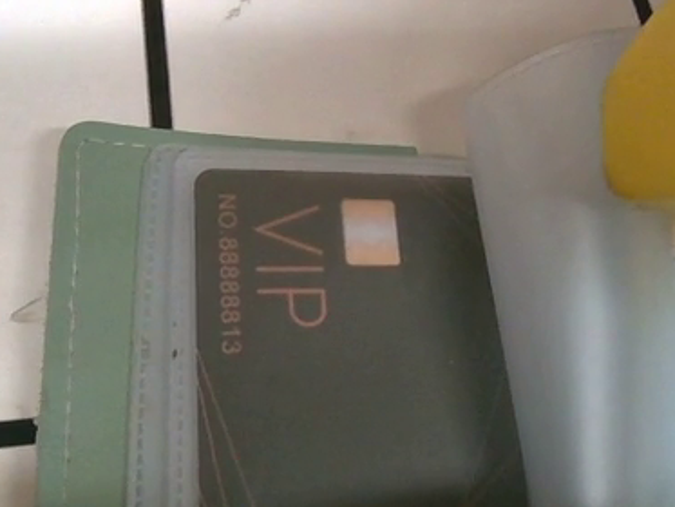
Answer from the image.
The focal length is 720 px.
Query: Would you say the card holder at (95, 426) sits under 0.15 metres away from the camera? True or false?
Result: True
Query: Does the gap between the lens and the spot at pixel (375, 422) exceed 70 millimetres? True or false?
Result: True
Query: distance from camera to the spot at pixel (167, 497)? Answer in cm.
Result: 9.0 centimetres
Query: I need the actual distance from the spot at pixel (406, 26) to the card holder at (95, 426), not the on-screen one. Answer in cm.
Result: 9.4 centimetres
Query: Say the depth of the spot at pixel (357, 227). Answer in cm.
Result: 11.1 centimetres
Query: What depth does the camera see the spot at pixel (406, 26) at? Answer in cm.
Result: 14.2 centimetres
